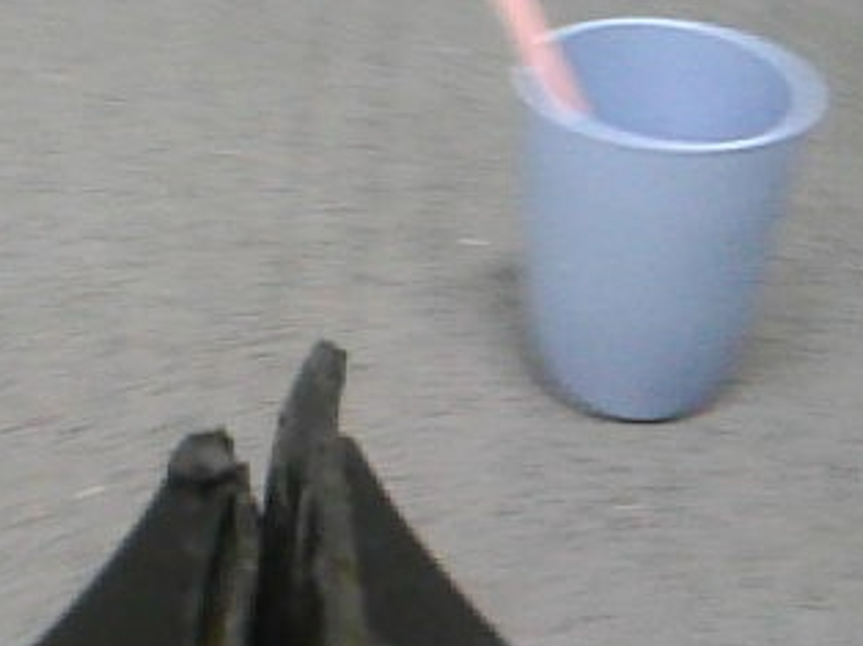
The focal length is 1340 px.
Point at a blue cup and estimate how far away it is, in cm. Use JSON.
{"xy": [655, 191], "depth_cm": 35.2}
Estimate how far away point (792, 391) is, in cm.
42.3
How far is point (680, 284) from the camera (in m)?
0.371
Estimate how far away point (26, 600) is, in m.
0.354
